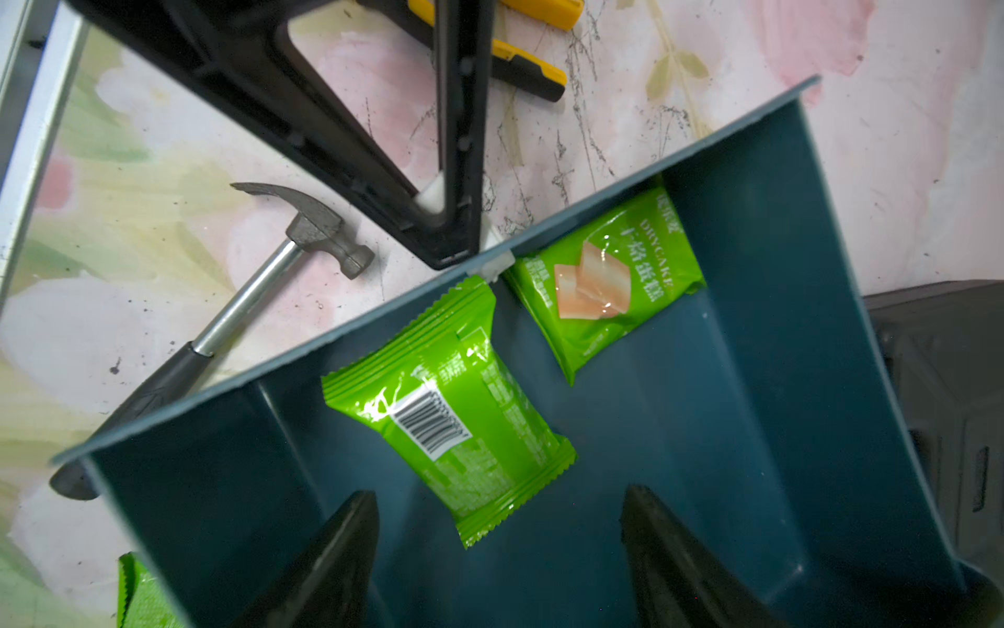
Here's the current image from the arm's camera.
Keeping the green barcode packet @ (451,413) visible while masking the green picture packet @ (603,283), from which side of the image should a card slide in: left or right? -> Right.
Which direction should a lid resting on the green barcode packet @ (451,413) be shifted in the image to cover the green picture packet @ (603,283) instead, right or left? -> Right.
